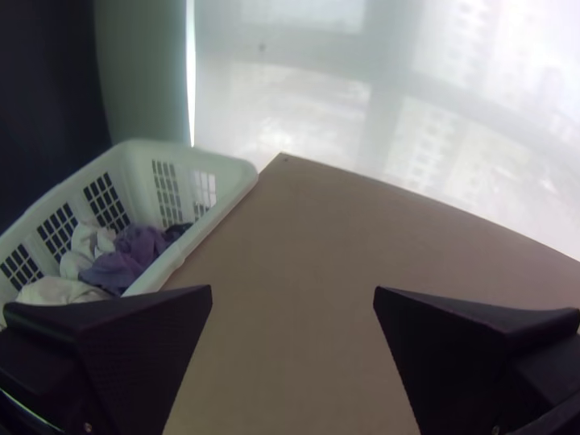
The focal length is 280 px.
what is distance of point (392, 109) to the camera
Report lengths in metres. Tell me briefly.
=> Maybe 0.605 m.
what is distance of point (327, 411) to the camera
Report lengths in metres. Tell me briefly.
=> Maybe 0.211 m.
what is distance of point (217, 118) to the camera
Report lengths in metres. Tell me briefly.
=> Maybe 0.801 m.
what is distance of point (190, 376) to the camera
Report lengths in metres. Tell me briefly.
=> Maybe 0.226 m.
what is distance of point (375, 176) to the camera
Report lengths in metres. Tell me briefly.
=> Maybe 0.723 m.
what is distance of point (412, 288) to the camera
Report lengths in metres. Tell me briefly.
=> Maybe 0.327 m.
